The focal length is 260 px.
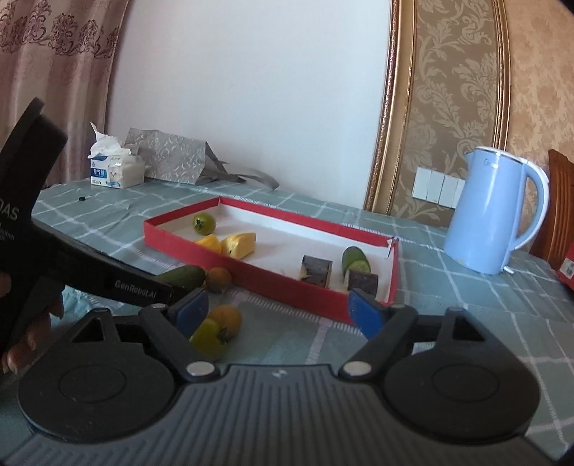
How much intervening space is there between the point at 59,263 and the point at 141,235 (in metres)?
0.27

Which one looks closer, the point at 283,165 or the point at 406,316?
the point at 406,316

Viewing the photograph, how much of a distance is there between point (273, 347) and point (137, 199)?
1.505 ft

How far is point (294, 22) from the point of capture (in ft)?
2.39

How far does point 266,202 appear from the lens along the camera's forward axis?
2.002 ft

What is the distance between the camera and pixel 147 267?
28.6cm

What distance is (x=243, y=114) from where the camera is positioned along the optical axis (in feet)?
2.90

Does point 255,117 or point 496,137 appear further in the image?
point 255,117

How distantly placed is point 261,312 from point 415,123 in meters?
0.67

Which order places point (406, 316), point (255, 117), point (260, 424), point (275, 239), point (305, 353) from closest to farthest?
point (260, 424) → point (406, 316) → point (305, 353) → point (275, 239) → point (255, 117)

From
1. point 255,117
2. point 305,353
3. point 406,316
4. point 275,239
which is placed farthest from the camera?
point 255,117

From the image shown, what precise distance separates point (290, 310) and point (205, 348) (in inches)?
4.25

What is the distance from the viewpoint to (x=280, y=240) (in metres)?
0.41

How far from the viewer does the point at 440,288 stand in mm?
328

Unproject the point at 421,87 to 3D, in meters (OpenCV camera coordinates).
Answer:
(0.405, -0.395, 0.603)

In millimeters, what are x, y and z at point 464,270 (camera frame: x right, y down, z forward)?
(337, 80, 394)

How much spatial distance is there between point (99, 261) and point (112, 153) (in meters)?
0.59

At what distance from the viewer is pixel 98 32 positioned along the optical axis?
2.588 ft

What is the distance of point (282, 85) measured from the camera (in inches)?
31.96

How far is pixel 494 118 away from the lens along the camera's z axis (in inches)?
21.48

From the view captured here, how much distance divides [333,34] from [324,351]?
0.90 m

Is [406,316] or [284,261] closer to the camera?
[406,316]

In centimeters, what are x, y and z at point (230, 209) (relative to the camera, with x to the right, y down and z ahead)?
(-8.7, -3.2, 47.7)
